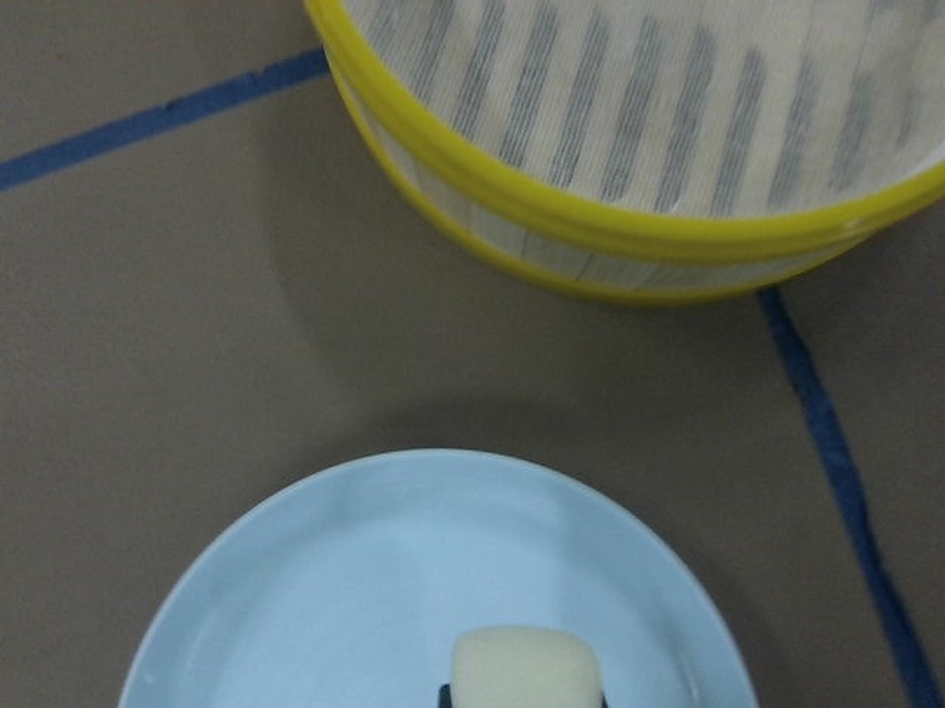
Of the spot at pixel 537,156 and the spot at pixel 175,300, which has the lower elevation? the spot at pixel 175,300
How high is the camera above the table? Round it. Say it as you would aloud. twenty-two centimetres
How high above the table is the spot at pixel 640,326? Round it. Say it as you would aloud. zero centimetres
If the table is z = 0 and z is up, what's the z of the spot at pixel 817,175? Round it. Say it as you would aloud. three centimetres
